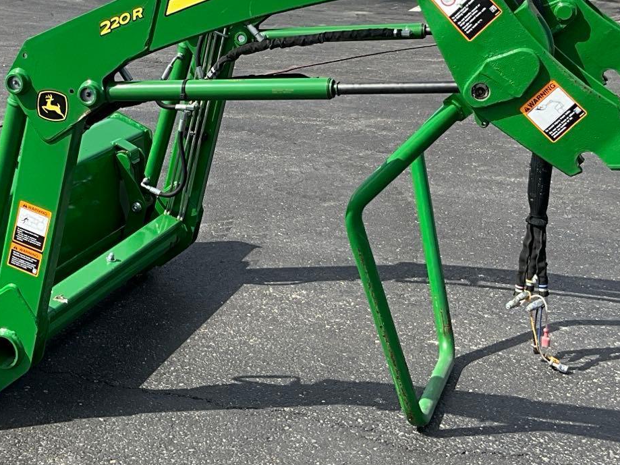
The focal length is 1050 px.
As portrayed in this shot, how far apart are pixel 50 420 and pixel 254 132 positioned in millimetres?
4247

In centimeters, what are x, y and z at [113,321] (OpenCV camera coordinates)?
(-81, 37, 435)

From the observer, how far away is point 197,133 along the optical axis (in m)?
4.42

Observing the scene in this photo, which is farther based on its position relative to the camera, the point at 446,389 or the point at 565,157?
the point at 446,389

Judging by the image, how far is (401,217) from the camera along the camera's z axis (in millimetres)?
5811

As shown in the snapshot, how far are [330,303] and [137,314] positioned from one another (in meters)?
0.84

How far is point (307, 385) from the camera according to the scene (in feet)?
12.8

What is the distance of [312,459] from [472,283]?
175 centimetres

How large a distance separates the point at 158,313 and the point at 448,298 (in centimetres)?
130

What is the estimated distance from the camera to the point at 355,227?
3.18 metres

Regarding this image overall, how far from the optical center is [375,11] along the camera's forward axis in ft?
50.9

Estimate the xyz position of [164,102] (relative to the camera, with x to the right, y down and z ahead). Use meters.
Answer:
(-0.46, -0.41, 3.26)

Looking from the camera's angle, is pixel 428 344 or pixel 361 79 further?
pixel 361 79

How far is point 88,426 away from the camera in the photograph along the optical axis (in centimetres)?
353

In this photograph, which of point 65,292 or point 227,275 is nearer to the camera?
point 65,292

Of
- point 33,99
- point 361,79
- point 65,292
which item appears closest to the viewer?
point 33,99

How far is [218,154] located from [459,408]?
3519 millimetres

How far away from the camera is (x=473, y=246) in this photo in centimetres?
540

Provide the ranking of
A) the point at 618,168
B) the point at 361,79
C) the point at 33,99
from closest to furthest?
1. the point at 618,168
2. the point at 33,99
3. the point at 361,79

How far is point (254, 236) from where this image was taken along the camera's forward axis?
5.42m

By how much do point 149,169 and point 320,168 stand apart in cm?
226

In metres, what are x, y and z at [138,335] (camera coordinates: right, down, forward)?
(-0.69, 0.41, 4.23)

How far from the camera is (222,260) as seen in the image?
5.09 meters
